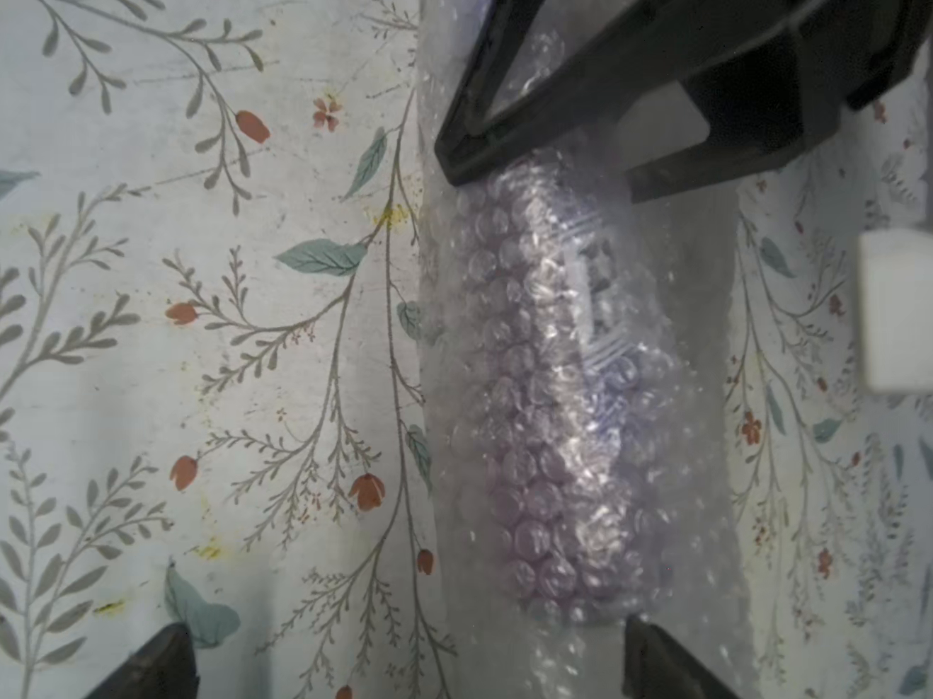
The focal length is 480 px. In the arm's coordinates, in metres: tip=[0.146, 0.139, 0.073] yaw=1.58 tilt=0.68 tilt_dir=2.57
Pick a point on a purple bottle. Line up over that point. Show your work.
Purple bottle: at (553, 419)
Where the gripper would land: (338, 566)
Gap right in the image ≈ 0.039 m
Gap up in the image ≈ 0.045 m
Image right, in the arm's axes = (cos(yaw), sin(yaw)) = (cos(1.58), sin(1.58)) = (-0.009, 1.000)
Image up, in the arm's axes = (-sin(yaw), cos(yaw)) = (-1.000, -0.009)
Move = gap right × image right + gap up × image up = 0.039 × (-0.009, 1.000) + 0.045 × (-1.000, -0.009) = (-0.045, 0.039) m
Target = tip + move = (0.146, 0.139) + (-0.045, 0.039) = (0.101, 0.178) m
Distance to move = √((-0.045)² + 0.039²) = 0.060 m
Lined up to begin with (within 0.02 m)? 0.060 ≥ 0.02, so no
